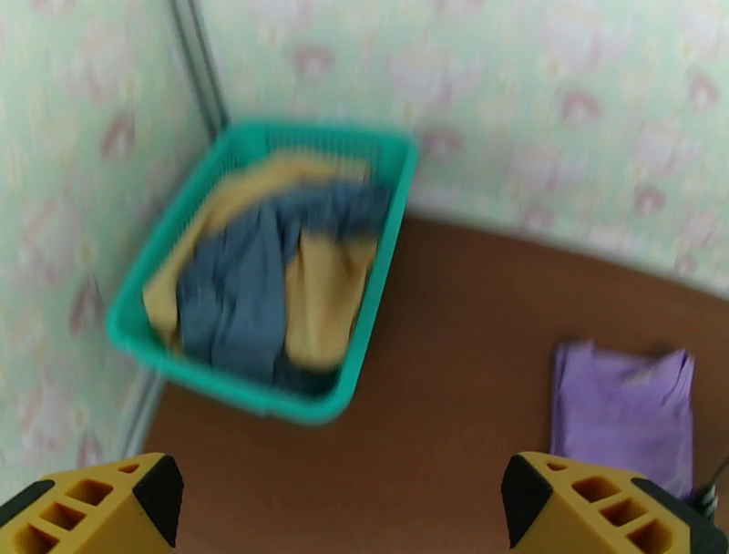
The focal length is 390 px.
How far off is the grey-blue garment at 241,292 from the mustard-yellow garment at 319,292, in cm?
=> 8.9cm.
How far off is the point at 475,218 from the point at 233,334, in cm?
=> 35.1cm.
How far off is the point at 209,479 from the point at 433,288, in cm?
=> 33.6cm.
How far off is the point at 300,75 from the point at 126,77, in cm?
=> 21.0cm.
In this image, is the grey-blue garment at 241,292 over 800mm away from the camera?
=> No.
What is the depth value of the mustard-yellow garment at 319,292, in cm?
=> 38.4cm.
